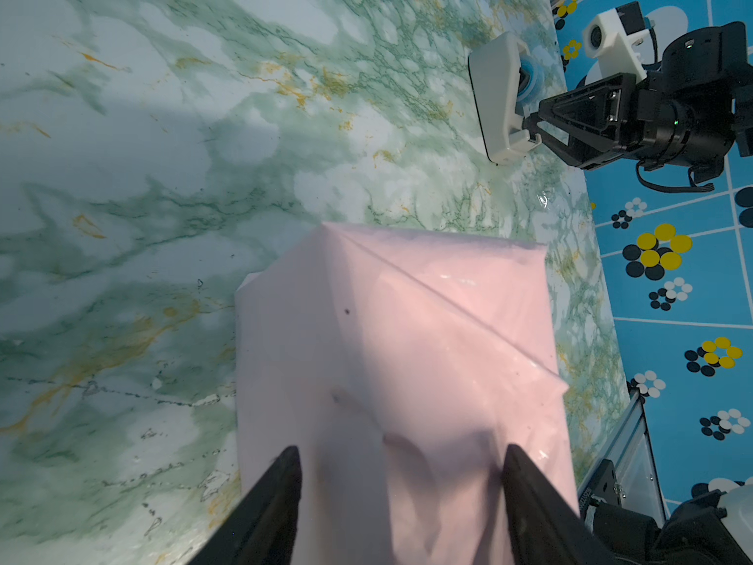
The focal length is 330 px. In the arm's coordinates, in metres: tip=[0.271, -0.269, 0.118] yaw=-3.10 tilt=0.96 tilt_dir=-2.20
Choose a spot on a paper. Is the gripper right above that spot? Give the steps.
Paper: pixel (396, 369)
Spot straight below the gripper: (396, 463)
Gap right in the picture ≈ -0.014 m
Gap up in the picture ≈ 0.026 m
Picture right, in the arm's axes = (cos(yaw), sin(yaw)) = (cos(-3.10), sin(-3.10)) = (-0.999, -0.042)
Picture up, in the arm's axes = (-sin(yaw), cos(yaw)) = (0.042, -0.999)
Move = gap right × picture right + gap up × picture up = -0.014 × (-0.999, -0.042) + 0.026 × (0.042, -0.999) = (0.015, -0.025) m
Target = tip + move = (0.271, -0.269) + (0.015, -0.025) = (0.286, -0.294) m
Length of the move = √(0.015² + (-0.025)²) = 0.029 m
Lined up (within 0.02 m)? 0.029 ≥ 0.02, so no
